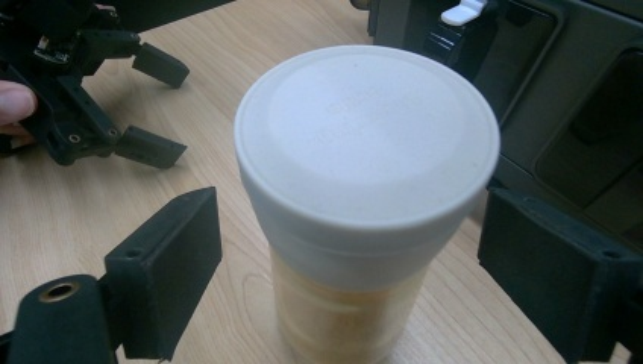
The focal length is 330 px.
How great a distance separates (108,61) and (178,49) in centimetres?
6.6

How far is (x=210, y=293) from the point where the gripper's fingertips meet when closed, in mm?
96

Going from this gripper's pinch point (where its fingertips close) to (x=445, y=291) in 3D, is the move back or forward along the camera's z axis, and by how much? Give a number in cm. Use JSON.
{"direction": "forward", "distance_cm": 4.8}

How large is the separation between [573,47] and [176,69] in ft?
0.85

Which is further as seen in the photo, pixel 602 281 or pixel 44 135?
pixel 44 135

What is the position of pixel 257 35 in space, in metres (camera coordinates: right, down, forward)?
(-0.063, -0.145, 0.326)

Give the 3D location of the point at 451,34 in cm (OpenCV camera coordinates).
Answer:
(6.2, -7.1, 15.7)

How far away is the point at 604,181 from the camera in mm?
142

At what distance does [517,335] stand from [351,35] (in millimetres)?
280

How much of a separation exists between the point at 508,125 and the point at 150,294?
0.17m

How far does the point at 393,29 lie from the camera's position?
20.1cm

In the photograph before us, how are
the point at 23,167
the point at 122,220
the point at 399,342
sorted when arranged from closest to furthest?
the point at 399,342 → the point at 122,220 → the point at 23,167

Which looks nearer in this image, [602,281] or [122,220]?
[602,281]

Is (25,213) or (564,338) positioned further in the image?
(25,213)

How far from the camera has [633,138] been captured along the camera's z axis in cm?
12.6

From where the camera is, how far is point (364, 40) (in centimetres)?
31.4

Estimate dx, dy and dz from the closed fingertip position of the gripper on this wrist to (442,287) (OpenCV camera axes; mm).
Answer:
(51, 45, 49)

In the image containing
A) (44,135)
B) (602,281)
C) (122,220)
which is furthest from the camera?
(122,220)

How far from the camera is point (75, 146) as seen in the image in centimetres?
17.4

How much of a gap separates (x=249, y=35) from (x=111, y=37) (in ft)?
0.42

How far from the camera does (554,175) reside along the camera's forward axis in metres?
0.16

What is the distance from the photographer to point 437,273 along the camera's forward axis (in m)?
0.17

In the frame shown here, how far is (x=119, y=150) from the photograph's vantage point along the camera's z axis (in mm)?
200

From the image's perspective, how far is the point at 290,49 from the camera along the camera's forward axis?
0.31m

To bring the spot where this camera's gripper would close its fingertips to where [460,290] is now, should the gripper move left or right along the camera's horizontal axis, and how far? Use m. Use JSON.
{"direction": "right", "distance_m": 0.059}

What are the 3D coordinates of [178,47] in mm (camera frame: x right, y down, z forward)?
(-139, -131, 320)

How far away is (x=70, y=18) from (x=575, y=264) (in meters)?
0.24
